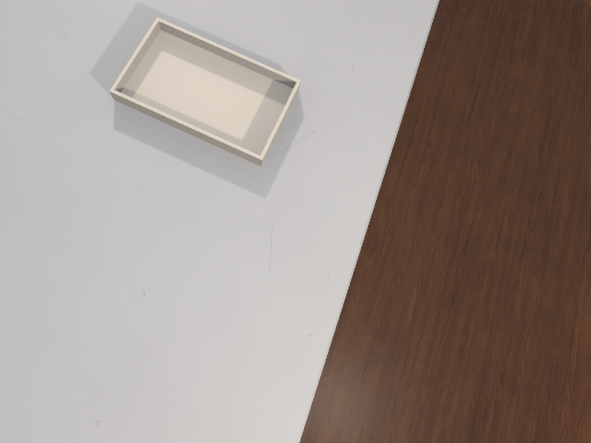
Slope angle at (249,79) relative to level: 0 degrees
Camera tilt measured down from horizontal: 76 degrees
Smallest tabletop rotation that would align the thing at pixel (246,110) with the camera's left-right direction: 23 degrees
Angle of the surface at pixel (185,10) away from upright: 90 degrees
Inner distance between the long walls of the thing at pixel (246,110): 6.8 cm
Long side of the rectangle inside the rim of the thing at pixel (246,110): 12.0 cm
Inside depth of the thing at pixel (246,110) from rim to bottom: 1.1 cm
